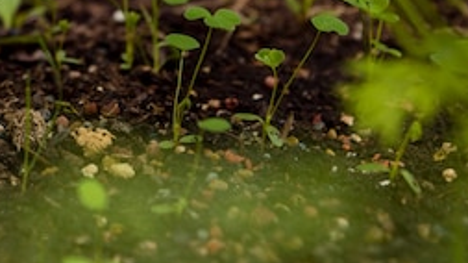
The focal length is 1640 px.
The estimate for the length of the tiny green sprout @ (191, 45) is 51 millimeters.
